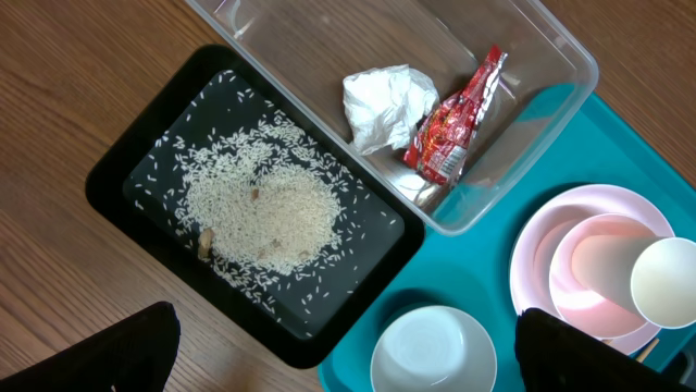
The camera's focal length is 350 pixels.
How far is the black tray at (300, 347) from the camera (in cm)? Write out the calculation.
Actual span ≈ 27.6 cm
Edges: (143, 112), (367, 306)
Apparent span = √((367 - 143)² + (306 - 112)²) = 296 px
Depth = focal length × actual span / apparent span = 350 × 27.6 / 296 = 32.6 cm
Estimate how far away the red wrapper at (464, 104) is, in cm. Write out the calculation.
Actual span ≈ 13.5 cm
Edges: (425, 177), (496, 47)
Apparent span = √((496 - 425)² + (177 - 47)²) = 148 px
Depth = focal length × actual span / apparent span = 350 × 13.5 / 148 = 31.9 cm
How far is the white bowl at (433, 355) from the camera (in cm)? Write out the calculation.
Actual span ≈ 11.7 cm
Edges: (375, 348), (494, 348)
Apparent span = 494 - 375 = 119 px
Depth = focal length × actual span / apparent span = 350 × 11.7 / 119 = 34.4 cm
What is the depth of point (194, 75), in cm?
32.8
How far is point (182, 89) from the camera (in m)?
0.326
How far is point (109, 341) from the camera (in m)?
0.070
